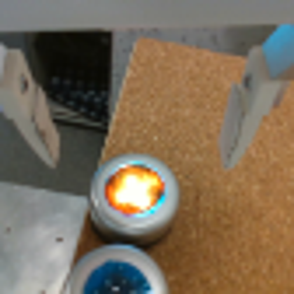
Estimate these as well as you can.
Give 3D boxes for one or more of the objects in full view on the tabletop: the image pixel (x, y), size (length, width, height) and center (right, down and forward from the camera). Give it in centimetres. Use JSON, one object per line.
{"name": "silver round container", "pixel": [155, 225], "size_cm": [6.4, 6.3, 4.0], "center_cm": [-1.0, 4.3, 28.3]}

